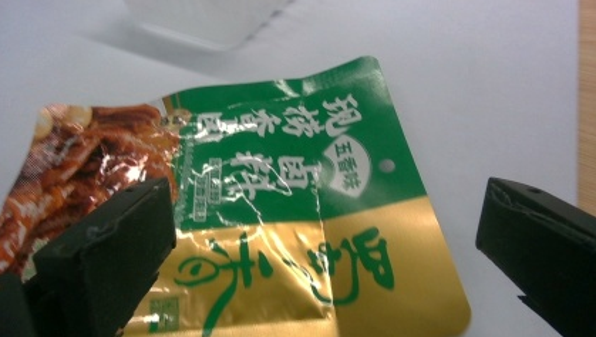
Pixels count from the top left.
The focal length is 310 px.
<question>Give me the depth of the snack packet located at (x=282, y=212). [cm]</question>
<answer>15.8 centimeters</answer>
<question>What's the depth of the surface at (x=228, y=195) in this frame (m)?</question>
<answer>0.164 meters</answer>
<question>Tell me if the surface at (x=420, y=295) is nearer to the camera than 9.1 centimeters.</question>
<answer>no</answer>
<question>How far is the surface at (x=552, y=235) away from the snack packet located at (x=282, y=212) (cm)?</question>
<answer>11.3 centimeters</answer>
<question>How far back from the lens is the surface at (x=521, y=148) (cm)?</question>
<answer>19.5 centimeters</answer>
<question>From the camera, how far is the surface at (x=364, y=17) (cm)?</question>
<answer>29.5 centimeters</answer>
